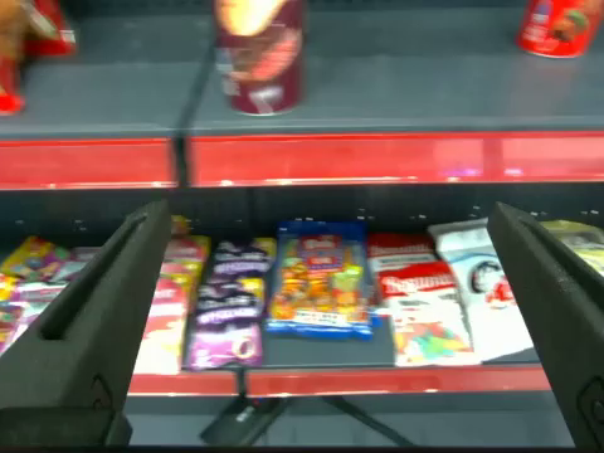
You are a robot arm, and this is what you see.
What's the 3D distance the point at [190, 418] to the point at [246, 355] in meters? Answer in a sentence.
A straight line from the point at [190, 418] to the point at [246, 355] would be 0.415 m long.
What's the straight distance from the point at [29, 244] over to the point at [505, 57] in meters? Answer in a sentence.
From the point at [29, 244] to the point at [505, 57] it is 0.840 m.
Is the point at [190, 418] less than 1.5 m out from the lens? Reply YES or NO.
YES
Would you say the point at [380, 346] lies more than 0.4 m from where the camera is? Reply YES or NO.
YES
